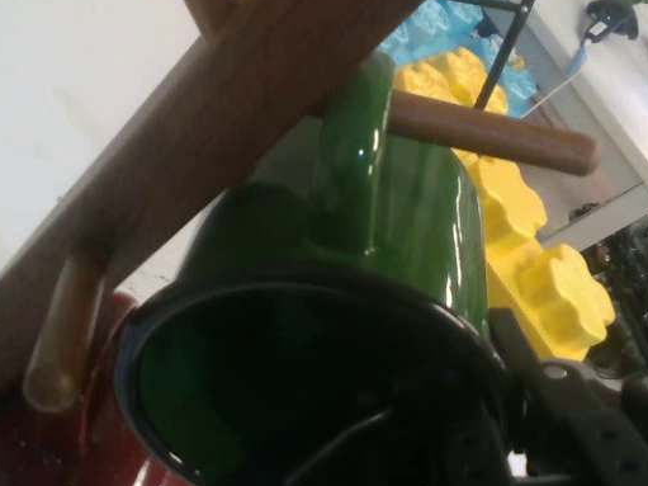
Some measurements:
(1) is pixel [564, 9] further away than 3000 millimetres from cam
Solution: no
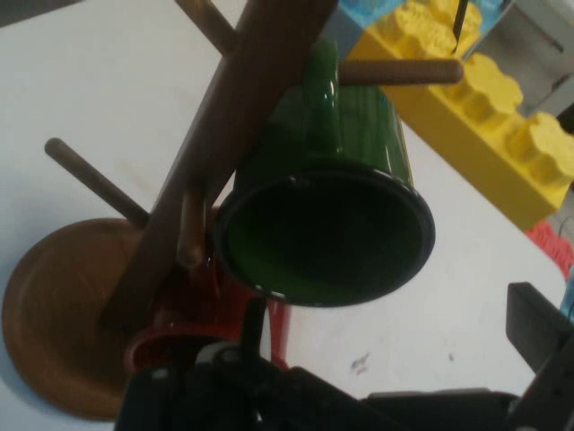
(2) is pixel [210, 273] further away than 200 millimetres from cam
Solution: yes
